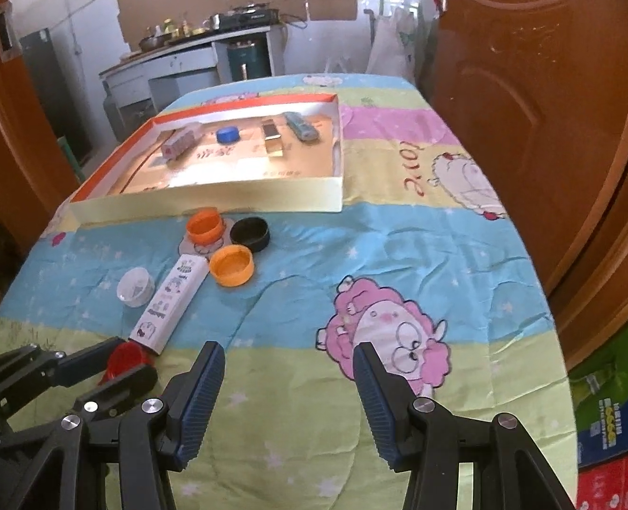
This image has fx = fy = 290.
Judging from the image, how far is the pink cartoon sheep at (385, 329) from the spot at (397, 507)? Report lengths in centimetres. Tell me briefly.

Going straight from the pink cartoon sheep at (385, 329) to the spot at (397, 507) covers 10.3 cm.

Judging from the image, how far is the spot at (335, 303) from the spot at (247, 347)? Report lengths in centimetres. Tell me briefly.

Going straight from the spot at (335, 303) to the spot at (247, 347) covers 6.1 cm.

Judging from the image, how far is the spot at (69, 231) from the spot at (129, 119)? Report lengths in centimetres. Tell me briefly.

Going straight from the spot at (69, 231) to the spot at (129, 119) covers 201.3 cm.

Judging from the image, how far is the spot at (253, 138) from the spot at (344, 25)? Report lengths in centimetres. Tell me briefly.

Going straight from the spot at (253, 138) to the spot at (344, 25) covers 188.9 cm.

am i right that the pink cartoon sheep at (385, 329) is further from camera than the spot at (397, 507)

Yes.

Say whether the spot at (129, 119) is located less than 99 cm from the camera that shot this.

No.

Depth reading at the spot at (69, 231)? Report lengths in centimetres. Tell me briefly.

From the viewpoint of this photo, the spot at (69, 231) is 25.7 cm away.

